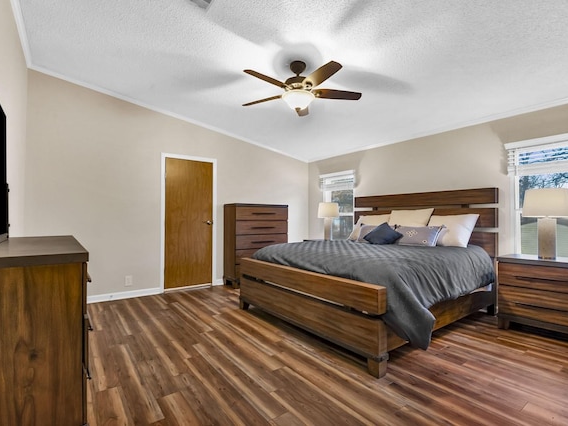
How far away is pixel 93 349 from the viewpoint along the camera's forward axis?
2.40 meters

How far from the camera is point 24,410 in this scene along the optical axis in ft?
3.41

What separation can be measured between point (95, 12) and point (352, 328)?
311 cm

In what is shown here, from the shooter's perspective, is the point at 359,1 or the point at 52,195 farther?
the point at 52,195

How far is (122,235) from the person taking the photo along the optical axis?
156 inches

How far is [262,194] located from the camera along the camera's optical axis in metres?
5.32

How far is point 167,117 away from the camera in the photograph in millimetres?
4345

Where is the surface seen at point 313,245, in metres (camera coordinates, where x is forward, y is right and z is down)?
(3.38, 0.32, 0.36)

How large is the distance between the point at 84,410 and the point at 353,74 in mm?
3040

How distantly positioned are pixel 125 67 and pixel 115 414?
314 cm

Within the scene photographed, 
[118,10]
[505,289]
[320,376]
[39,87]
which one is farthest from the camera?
[39,87]

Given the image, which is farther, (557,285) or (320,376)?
(557,285)

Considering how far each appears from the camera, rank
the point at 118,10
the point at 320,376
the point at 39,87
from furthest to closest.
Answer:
the point at 39,87 > the point at 118,10 > the point at 320,376

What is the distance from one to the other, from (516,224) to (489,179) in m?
0.56

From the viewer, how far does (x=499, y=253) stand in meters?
3.42

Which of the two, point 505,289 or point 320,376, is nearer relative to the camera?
point 320,376

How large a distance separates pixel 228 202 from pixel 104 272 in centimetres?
196

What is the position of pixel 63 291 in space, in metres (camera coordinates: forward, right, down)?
(1.11, -0.79, 0.28)

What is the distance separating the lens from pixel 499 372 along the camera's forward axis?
2051mm

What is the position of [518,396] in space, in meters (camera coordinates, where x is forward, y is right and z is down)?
(1.77, 1.34, 1.05)

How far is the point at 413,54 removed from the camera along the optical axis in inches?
98.6

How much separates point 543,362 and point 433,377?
894mm

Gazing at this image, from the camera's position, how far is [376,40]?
238 centimetres
